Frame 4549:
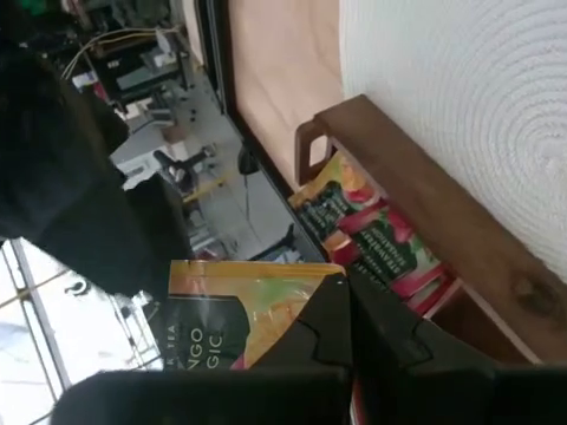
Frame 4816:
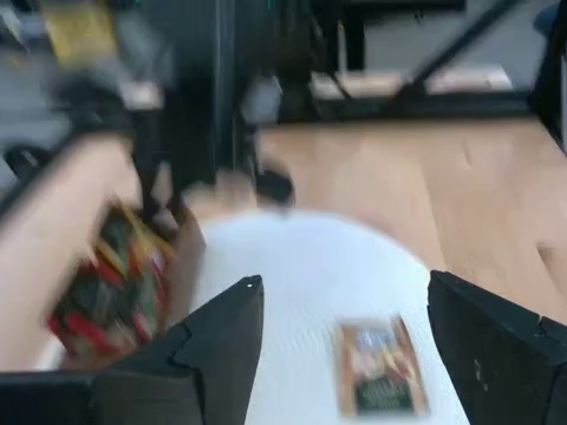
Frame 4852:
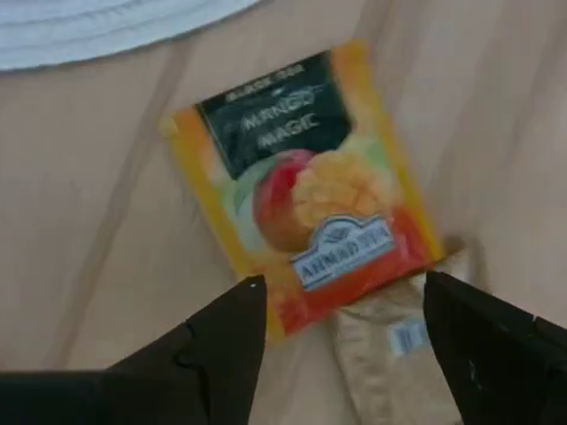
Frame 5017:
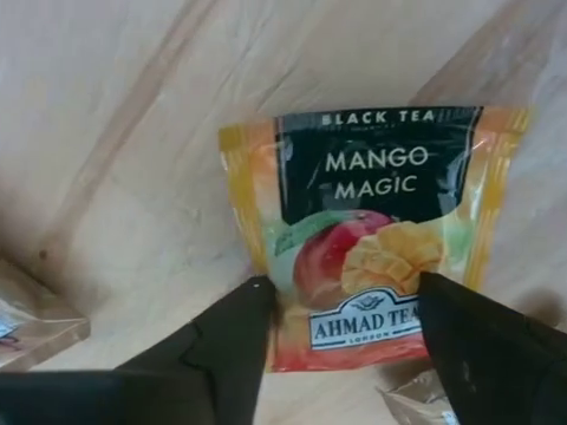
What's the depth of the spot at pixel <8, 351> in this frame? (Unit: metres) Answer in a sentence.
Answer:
The depth of the spot at pixel <8, 351> is 0.091 m.
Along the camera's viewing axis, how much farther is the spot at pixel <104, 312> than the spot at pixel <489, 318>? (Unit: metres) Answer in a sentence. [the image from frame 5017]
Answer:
Behind the spot at pixel <489, 318>, at a greater camera distance, sits the spot at pixel <104, 312>, by 0.031 m.
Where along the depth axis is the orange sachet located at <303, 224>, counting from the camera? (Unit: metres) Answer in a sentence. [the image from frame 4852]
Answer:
The range from the camera to the orange sachet located at <303, 224> is 0.119 m.
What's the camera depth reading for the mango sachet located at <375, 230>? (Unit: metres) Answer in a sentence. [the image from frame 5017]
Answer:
The camera is separated from the mango sachet located at <375, 230> by 0.088 m.
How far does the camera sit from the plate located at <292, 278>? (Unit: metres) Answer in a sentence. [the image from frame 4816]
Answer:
The depth of the plate located at <292, 278> is 0.379 m.
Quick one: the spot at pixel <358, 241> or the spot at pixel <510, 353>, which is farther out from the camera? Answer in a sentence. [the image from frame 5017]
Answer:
Of the pair the spot at pixel <510, 353> and the spot at pixel <358, 241>, the one farther out is the spot at pixel <358, 241>.
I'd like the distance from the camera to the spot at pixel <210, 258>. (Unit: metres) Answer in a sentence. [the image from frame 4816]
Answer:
The z-distance from the camera to the spot at pixel <210, 258> is 0.413 m.
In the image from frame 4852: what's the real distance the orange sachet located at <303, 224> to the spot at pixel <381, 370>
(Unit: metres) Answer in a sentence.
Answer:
Measured point to point, the orange sachet located at <303, 224> and the spot at pixel <381, 370> are 0.059 m apart.
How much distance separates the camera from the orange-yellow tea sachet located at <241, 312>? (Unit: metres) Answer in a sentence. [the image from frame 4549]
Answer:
The z-distance from the camera to the orange-yellow tea sachet located at <241, 312> is 0.111 m.
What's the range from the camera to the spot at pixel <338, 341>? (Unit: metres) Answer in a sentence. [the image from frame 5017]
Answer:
Relative to the camera, the spot at pixel <338, 341> sits at a depth of 0.098 m.
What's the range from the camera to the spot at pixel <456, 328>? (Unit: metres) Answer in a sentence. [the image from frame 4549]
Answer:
The z-distance from the camera to the spot at pixel <456, 328> is 0.267 m.
